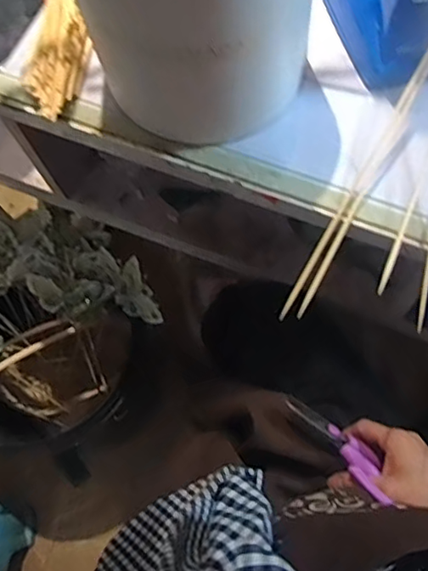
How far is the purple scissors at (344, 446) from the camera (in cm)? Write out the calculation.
Edges: (286, 399), (392, 502)
Physical size parallel to the image plane ~ 13.6 cm
Size in the image = sqrt((392 - 286)**2 + (502 - 399)**2) = 148 px
Focal length ~ 570 px
Depth = focal length * physical size / size in the image = 570 * 13.6 / 148 = 52.4 cm
